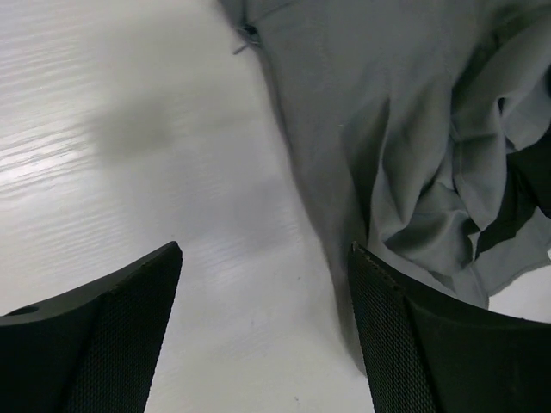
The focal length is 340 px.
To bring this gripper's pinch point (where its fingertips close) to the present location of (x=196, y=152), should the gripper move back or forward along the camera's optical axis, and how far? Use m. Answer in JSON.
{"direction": "forward", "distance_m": 0.066}

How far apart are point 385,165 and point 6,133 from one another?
0.24 meters

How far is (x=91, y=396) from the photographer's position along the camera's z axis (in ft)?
0.26

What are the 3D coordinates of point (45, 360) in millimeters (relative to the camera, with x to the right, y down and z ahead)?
(-43, 28, 62)

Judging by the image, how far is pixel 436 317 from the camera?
0.07m

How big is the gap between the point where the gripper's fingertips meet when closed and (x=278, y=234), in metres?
0.10

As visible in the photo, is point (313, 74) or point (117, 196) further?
point (313, 74)

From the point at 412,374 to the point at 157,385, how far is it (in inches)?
9.15

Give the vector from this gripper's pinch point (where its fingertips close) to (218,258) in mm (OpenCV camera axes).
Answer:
(-35, 18, 92)

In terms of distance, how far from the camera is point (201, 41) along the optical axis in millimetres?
199

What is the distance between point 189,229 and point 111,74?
0.10 m

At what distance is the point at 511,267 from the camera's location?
373 millimetres

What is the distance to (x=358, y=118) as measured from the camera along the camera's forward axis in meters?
0.25

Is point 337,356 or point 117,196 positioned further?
point 337,356

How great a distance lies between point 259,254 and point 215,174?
69 mm

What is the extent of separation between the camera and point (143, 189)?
209 mm

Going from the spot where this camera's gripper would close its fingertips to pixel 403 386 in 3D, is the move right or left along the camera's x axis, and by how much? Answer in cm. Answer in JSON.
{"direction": "right", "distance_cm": 3.7}

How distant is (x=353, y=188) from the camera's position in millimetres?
258

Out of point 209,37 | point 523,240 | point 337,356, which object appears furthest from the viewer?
point 523,240

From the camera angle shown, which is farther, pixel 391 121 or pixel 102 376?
pixel 391 121

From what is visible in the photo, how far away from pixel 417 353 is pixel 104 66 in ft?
0.66

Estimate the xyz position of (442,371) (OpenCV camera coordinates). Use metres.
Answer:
(0.031, 0.030, 0.063)

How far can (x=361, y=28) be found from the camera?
0.752ft

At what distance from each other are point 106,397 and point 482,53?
1.015 feet

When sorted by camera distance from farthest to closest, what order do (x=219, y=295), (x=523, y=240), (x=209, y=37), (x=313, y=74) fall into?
(x=523, y=240) → (x=219, y=295) → (x=313, y=74) → (x=209, y=37)

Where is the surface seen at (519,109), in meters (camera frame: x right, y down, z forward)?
(0.186, -0.076, 0.254)

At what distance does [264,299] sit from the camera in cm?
26.5
